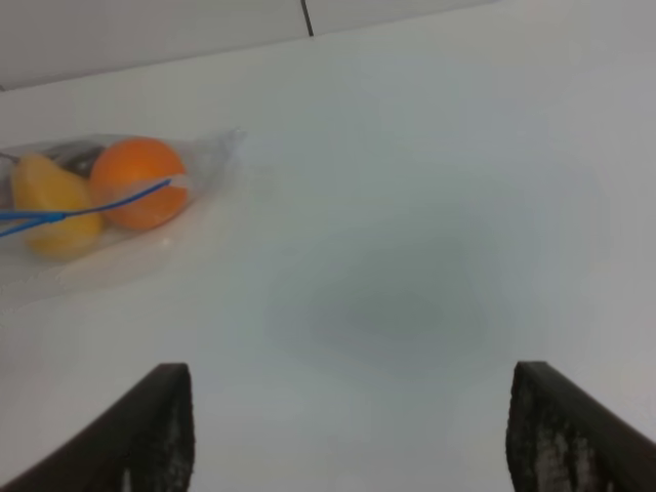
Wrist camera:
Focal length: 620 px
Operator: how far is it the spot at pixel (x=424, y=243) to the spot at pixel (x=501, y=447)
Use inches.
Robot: I get 5.8 in.
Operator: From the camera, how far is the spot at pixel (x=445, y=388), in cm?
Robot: 35.9 cm or so.
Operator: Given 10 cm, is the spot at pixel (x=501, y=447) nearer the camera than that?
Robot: nope
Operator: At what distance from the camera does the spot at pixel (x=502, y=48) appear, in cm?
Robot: Approximately 54.9 cm.
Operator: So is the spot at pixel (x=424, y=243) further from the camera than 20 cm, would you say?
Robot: yep
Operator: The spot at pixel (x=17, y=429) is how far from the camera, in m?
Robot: Depth: 0.092 m.
